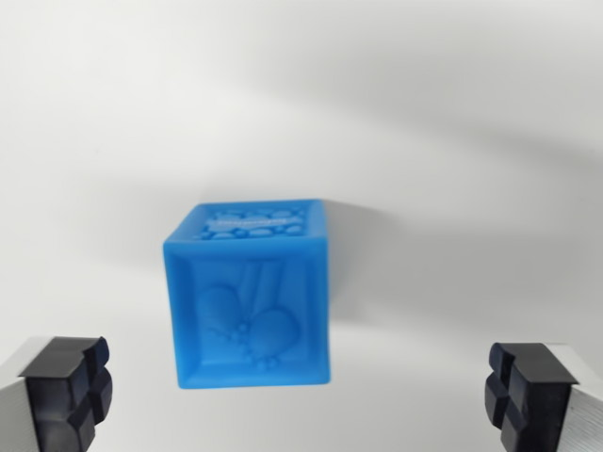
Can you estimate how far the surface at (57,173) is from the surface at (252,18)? 4in
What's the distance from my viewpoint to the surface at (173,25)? 7in
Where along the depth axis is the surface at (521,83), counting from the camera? 8in
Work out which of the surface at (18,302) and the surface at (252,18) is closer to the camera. the surface at (252,18)
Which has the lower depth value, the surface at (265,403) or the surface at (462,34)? the surface at (462,34)
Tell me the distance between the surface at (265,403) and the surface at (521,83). 7in
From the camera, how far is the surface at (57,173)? 8in
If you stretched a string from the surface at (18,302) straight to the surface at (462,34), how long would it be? 9in
